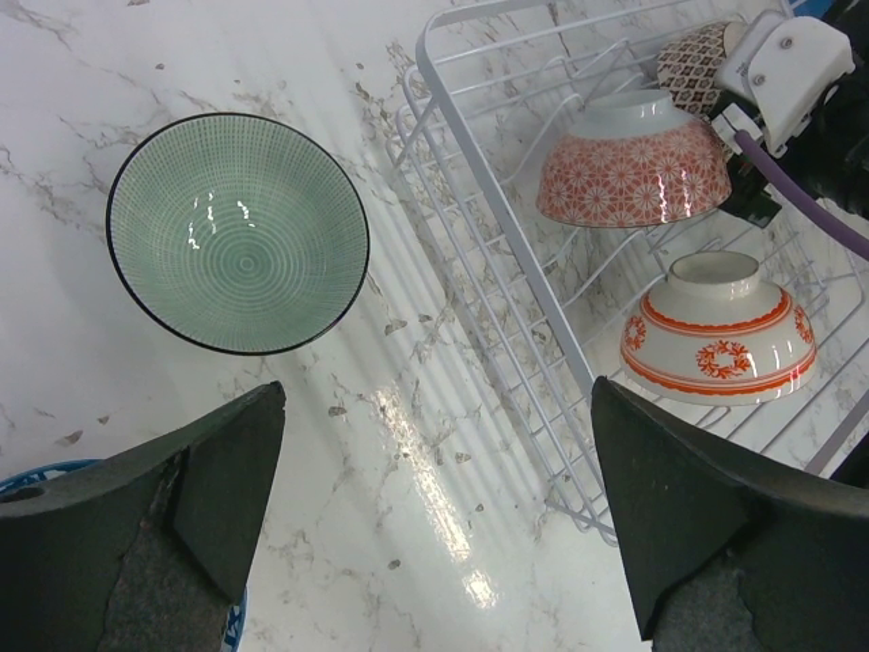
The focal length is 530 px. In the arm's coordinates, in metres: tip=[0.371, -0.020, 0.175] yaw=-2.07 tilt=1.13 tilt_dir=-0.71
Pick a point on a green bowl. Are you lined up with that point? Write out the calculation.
Green bowl: pixel (236, 224)
Going straight down, the gripper lands at: (320, 416)
Offset right in the picture ≈ -0.052 m
Offset up in the picture ≈ 0.099 m
Picture right, in the arm's axes = (cos(yaw), sin(yaw)) = (cos(-2.07), sin(-2.07)) = (-0.479, -0.878)
Picture up, in the arm's axes = (-sin(yaw), cos(yaw)) = (0.878, -0.479)
Move = offset right * picture right + offset up * picture up = -0.052 * (-0.479, -0.878) + 0.099 * (0.878, -0.479) = (0.112, -0.002) m
Goal = tip + move = (0.371, -0.020) + (0.112, -0.002) = (0.483, -0.022) m
Length of the move = sqrt(0.112^2 + (-0.002)^2) = 0.112 m
Lined up (within 0.02 m)? 0.112 >= 0.02, so no
